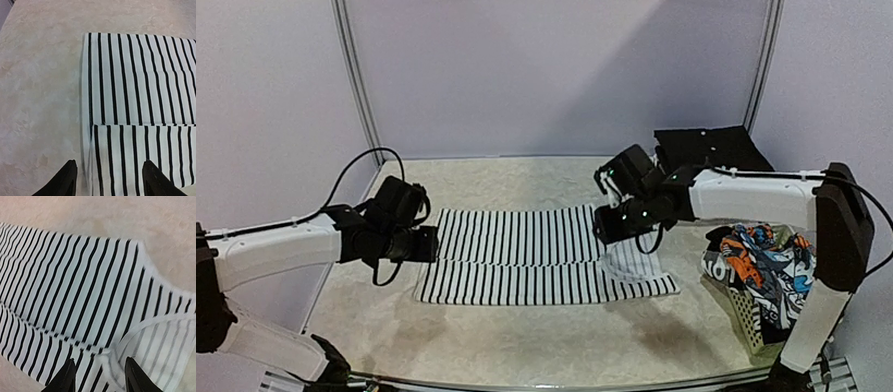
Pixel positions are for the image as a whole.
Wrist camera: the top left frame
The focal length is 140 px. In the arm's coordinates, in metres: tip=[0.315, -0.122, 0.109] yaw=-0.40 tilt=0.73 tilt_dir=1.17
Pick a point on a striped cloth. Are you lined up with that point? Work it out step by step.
Striped cloth: pixel (151, 89)
Spot straight below the gripper: (109, 152)
Offset right in the picture: about 0.068 m
Offset up in the picture: about 0.097 m
Picture right, in the arm's axes = (cos(yaw), sin(yaw)) = (cos(-0.40), sin(-0.40)) = (0.921, -0.389)
Picture up, in the arm's axes = (-sin(yaw), cos(yaw)) = (0.389, 0.921)
Move = offset right * picture right + offset up * picture up = 0.068 * (0.921, -0.389) + 0.097 * (0.389, 0.921) = (0.100, 0.063) m
Goal = tip + move = (0.315, -0.122) + (0.100, 0.063) = (0.415, -0.059) m
Distance to move = sqrt(0.100^2 + 0.063^2) = 0.118 m
Lined up (within 0.02 m)? 0.118 >= 0.02, so no
